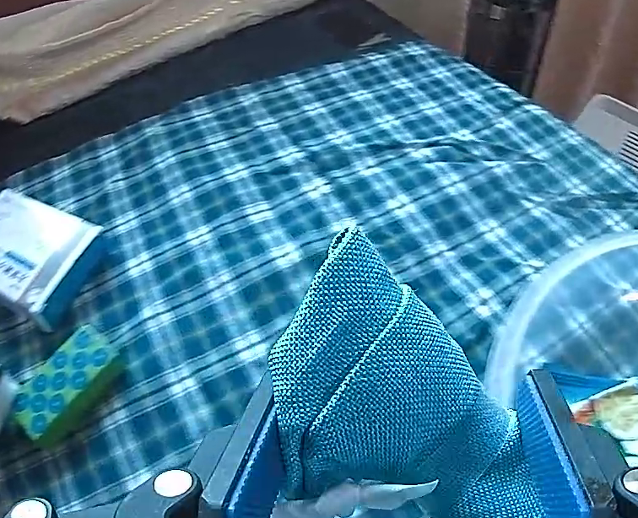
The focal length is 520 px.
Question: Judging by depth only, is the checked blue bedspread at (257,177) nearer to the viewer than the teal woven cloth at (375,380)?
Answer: no

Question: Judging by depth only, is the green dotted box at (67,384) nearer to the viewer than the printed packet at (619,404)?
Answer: no

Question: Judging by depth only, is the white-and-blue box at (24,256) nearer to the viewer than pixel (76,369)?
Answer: no

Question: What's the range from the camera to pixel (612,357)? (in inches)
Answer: 9.1 inches

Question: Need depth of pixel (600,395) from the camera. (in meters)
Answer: 0.196 meters

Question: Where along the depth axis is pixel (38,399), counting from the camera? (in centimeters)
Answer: 21.7 centimeters

